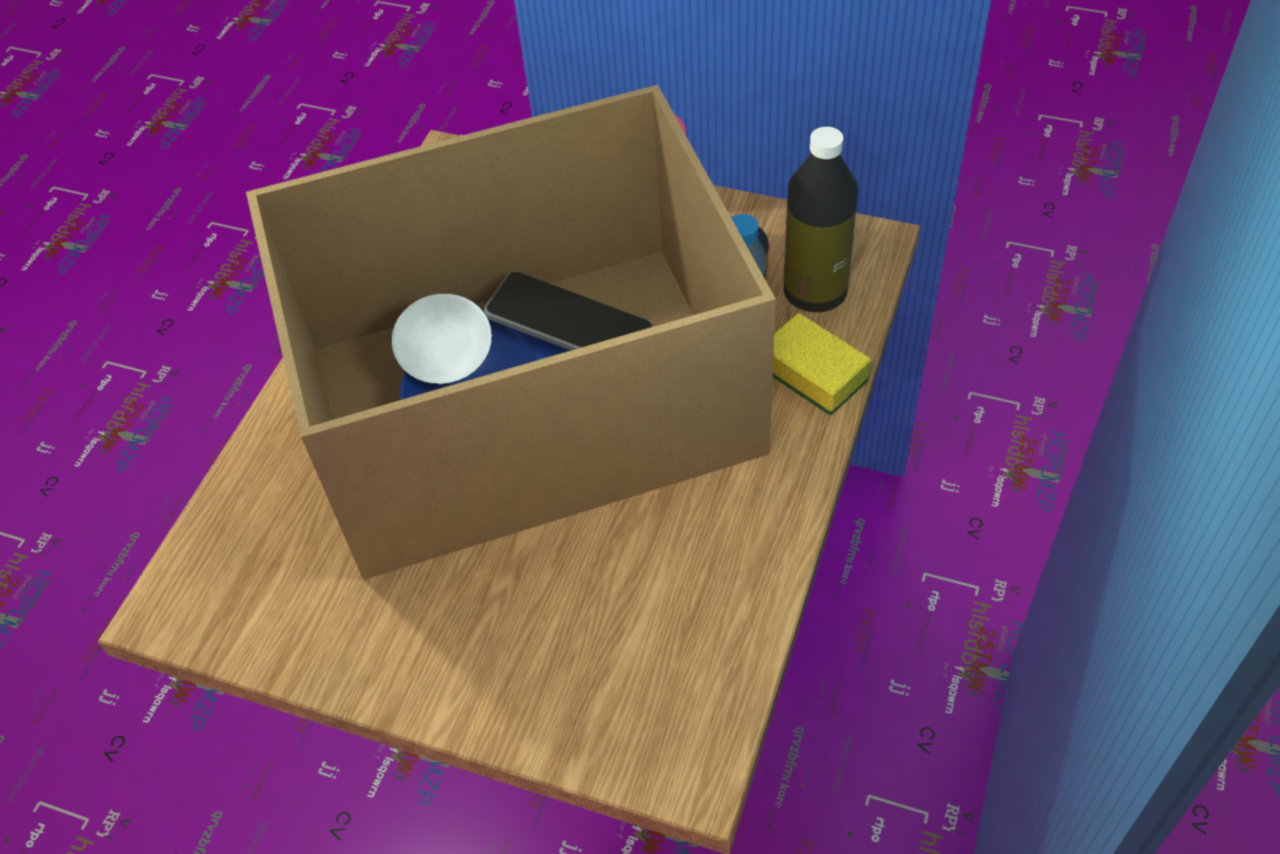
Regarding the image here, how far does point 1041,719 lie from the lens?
1.41m

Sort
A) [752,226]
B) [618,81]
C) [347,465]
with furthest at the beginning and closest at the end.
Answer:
[618,81] > [752,226] > [347,465]

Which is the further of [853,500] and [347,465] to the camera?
[853,500]

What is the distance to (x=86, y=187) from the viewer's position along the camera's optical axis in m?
2.87

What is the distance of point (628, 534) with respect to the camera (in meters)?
1.22

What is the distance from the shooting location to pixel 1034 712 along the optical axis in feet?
4.94

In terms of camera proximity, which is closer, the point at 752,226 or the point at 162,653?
the point at 162,653

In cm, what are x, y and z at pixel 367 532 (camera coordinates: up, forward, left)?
(-9.3, 115.7, 23.9)

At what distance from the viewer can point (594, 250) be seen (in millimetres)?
1403

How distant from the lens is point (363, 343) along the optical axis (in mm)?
1381

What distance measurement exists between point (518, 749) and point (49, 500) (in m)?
1.59

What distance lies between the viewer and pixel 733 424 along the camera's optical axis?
1.21 meters

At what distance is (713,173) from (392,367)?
2.309 ft

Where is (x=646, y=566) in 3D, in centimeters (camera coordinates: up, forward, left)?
(-12.7, 120.2, -0.6)

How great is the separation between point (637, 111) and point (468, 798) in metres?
1.15

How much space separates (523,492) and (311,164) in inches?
74.79

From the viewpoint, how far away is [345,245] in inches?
50.65
